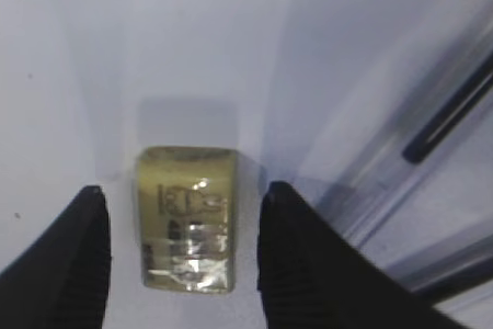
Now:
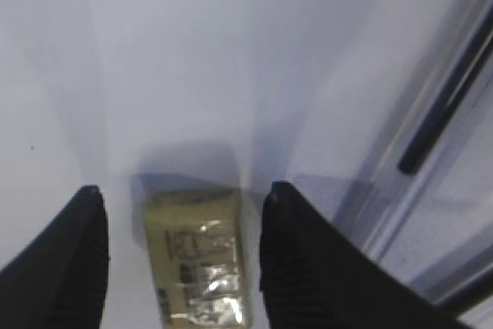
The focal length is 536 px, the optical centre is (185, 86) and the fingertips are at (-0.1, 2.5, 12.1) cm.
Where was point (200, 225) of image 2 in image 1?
[194, 183]
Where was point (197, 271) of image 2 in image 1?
[186, 229]
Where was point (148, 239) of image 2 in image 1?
[139, 191]
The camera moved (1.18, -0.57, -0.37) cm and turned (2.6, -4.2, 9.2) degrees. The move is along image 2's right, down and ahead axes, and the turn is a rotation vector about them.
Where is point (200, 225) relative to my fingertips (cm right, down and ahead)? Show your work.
In image 1: (194, 183)
Lens distortion: small
With the camera's turn undone = (194, 183) rotated by (-2.6, 4.2, -9.2) degrees = (251, 203)
Shift in x = 251 - 200 = 51 px
Pixels from centre = 251 - 185 = 66 px
Depth = (focal length * move right - pixels from centre * move ahead) / shift = (536 * 1.18 - 66 * (-0.37)) / 51 = (632.48 - (-24.42)) / 51 = 656.9 / 51 = 12.9 cm
Right of the camera = (x - centre x) * depth / focal length = (200 - 185) * 12.9 / 536 = 0.4 cm
Down from the camera = (y - centre y) * depth / focal length = (225 - 86) * 12.9 / 536 = 3.3 cm
Offset = (right, down, depth) - fingertips = (0.4, 3.3, 12.9) - (-0.1, 2.5, 12.1) = (0.5, 0.8, 0.8) cm
If I closed now, would that point be between the fingertips? maybe
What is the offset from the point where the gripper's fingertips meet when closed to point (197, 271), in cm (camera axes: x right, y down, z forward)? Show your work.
In image 1: (186, 229)
Lens distortion: small
With the camera's turn undone = (186, 229) rotated by (-2.6, 4.2, -9.2) degrees = (251, 251)
Shift in x = 251 - 197 = 54 px
Pixels from centre = 251 - 185 = 66 px
Depth = (focal length * move right - pixels from centre * move ahead) / shift = (536 * 1.18 - 66 * (-0.37)) / 54 = (632.48 - (-24.42)) / 54 = 656.9 / 54 = 12.2 cm
Right of the camera = (x - centre x) * depth / focal length = (197 - 185) * 12.2 / 536 = 0.3 cm
Down from the camera = (y - centre y) * depth / focal length = (271 - 86) * 12.2 / 536 = 4.2 cm
Offset = (right, down, depth) - fingertips = (0.3, 4.2, 12.2) - (-0.1, 2.5, 12.1) = (0.4, 1.7, 0.1) cm
If I closed now, would that point be between the fingertips? maybe
